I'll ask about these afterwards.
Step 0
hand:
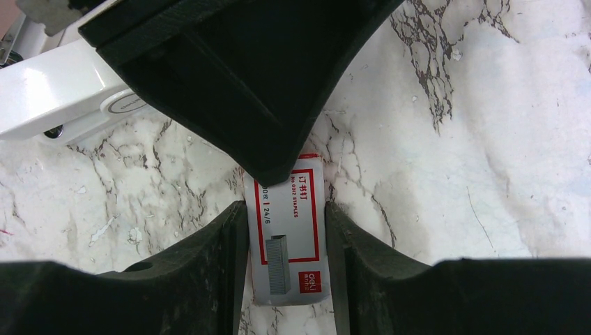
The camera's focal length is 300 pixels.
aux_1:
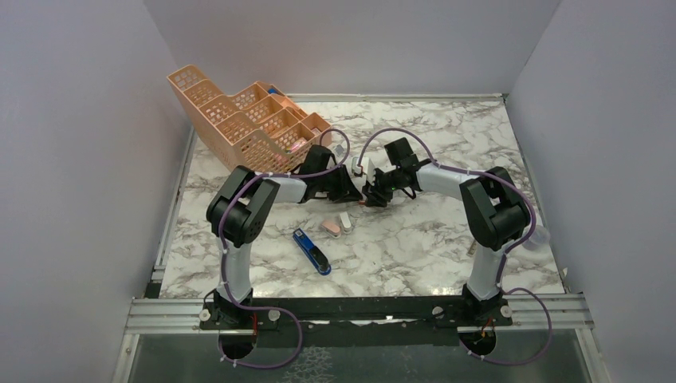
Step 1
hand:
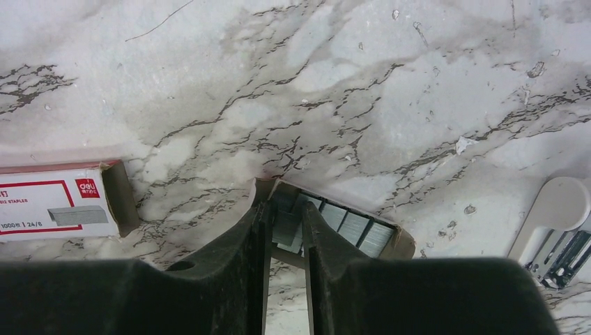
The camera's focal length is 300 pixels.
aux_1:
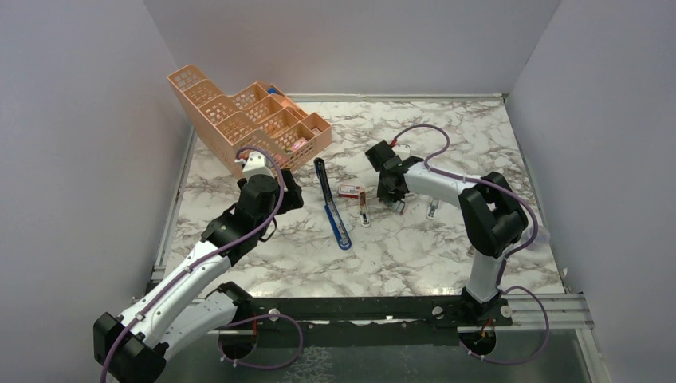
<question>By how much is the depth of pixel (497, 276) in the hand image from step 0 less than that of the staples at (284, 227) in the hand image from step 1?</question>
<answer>0.125 m</answer>
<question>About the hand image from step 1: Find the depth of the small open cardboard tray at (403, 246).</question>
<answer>approximately 0.158 m</answer>
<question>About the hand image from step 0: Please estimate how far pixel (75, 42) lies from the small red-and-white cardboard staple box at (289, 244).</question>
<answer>approximately 0.119 m</answer>
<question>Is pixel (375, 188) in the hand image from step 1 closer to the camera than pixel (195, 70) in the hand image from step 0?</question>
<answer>no</answer>
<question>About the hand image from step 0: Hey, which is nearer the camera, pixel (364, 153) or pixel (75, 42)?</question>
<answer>pixel (75, 42)</answer>
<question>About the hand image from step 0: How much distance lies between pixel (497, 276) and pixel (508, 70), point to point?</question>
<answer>approximately 0.156 m</answer>
